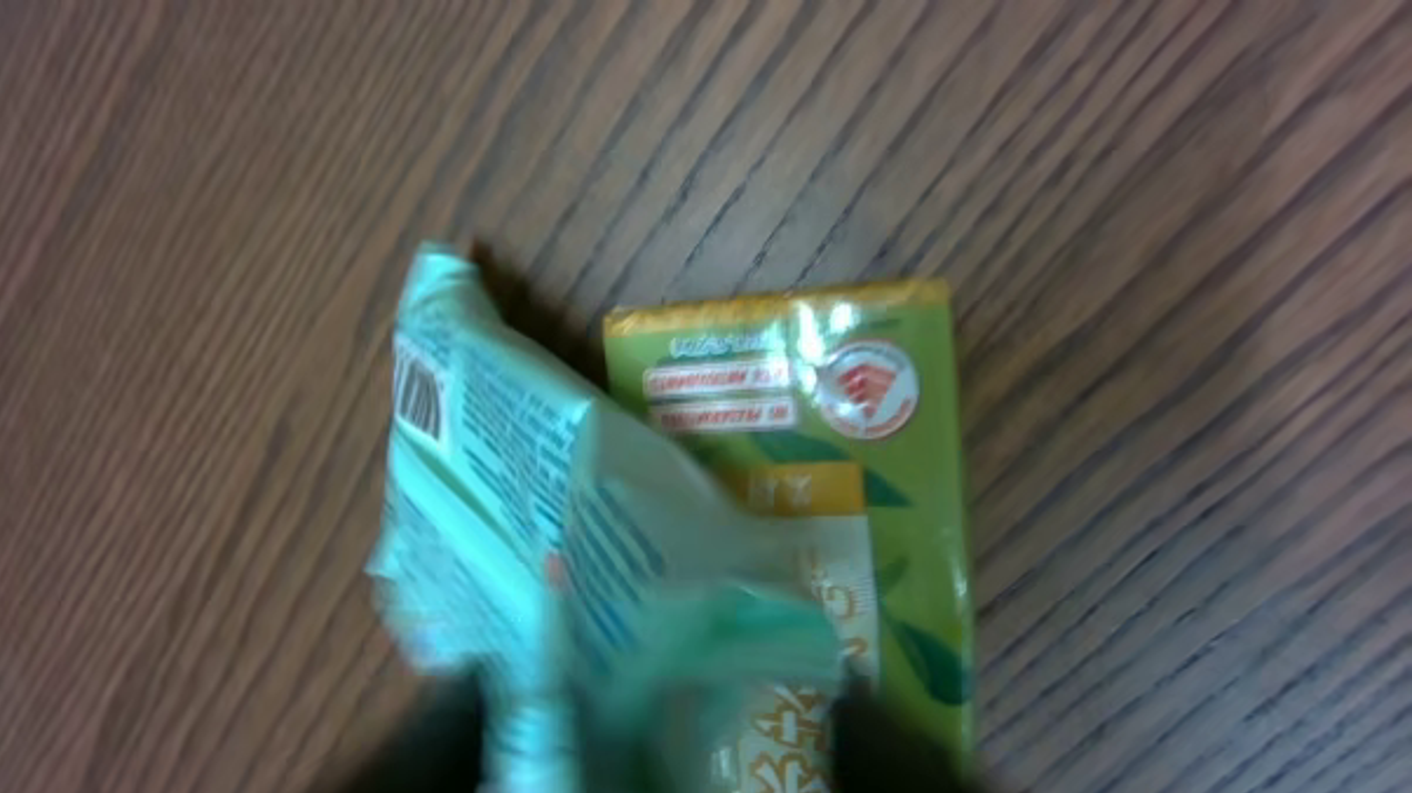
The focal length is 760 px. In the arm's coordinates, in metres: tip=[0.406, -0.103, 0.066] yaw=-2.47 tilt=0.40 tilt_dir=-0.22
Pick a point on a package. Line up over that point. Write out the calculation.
Package: at (575, 566)
Going straight down, the gripper lands at: (652, 697)
Error right in the image ~ -0.011 m
Error up in the image ~ 0.015 m
Image right, in the arm's axes = (cos(yaw), sin(yaw)) = (cos(-2.47), sin(-2.47)) = (-0.783, -0.622)
Image up, in the arm's axes = (-sin(yaw), cos(yaw)) = (0.622, -0.783)
Move = error right * image right + error up * image up = -0.011 * (-0.783, -0.622) + 0.015 * (0.622, -0.783) = (0.018, -0.005) m
New position = tip + move = (0.406, -0.103) + (0.018, -0.005) = (0.424, -0.108) m
Length of the move = sqrt(0.018**2 + (-0.005)**2) = 0.019 m
Lined up to begin with (within 0.02 m)? 0.019 < 0.02, so yes
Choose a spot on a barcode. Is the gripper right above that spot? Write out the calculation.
Barcode: at (418, 385)
Going straight down, the gripper lands at: (652, 697)
Error right in the image ~ -0.059 m
Error up in the image ~ 0.034 m
Image right, in the arm's axes = (cos(yaw), sin(yaw)) = (cos(-2.47), sin(-2.47)) = (-0.783, -0.622)
Image up, in the arm's axes = (-sin(yaw), cos(yaw)) = (0.622, -0.783)
Move = error right * image right + error up * image up = -0.059 * (-0.783, -0.622) + 0.034 * (0.622, -0.783) = (0.067, 0.010) m
New position = tip + move = (0.406, -0.103) + (0.067, 0.010) = (0.473, -0.093) m
Length of the move = sqrt(0.067**2 + 0.010**2) = 0.068 m
Lined up (within 0.02 m)? 0.068 >= 0.02, so no
